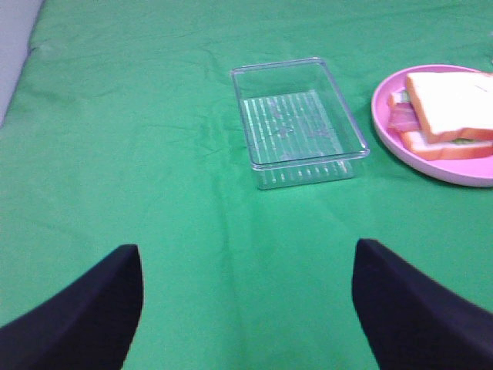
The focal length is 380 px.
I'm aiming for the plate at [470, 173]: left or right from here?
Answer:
right
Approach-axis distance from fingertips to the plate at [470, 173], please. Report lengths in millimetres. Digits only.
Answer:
316
